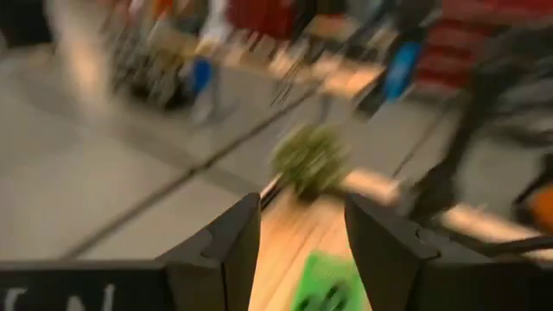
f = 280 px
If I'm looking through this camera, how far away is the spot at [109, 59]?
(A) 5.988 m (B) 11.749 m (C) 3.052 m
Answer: (C)
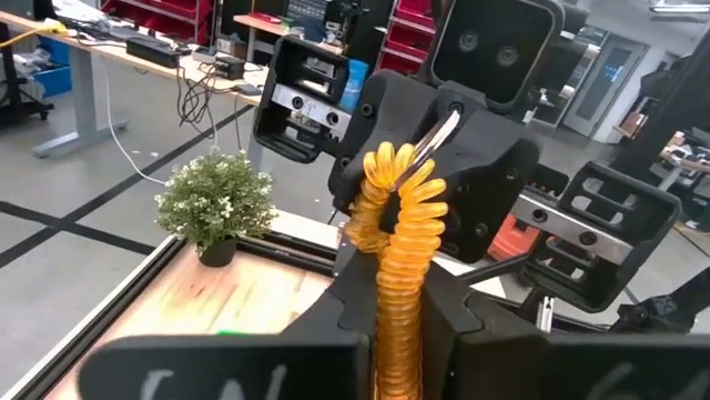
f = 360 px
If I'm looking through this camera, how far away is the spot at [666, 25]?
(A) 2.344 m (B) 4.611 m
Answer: (B)
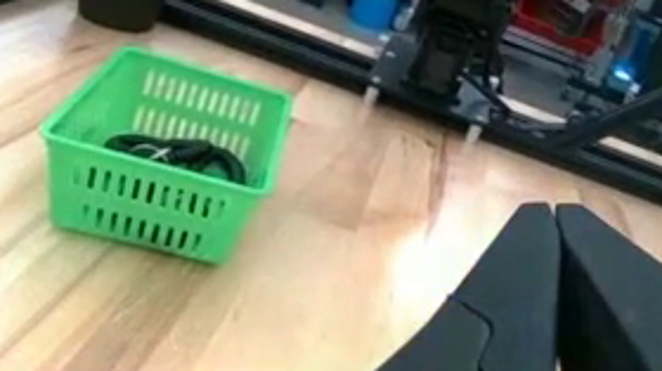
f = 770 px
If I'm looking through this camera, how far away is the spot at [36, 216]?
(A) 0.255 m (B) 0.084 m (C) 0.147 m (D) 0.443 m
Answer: (D)
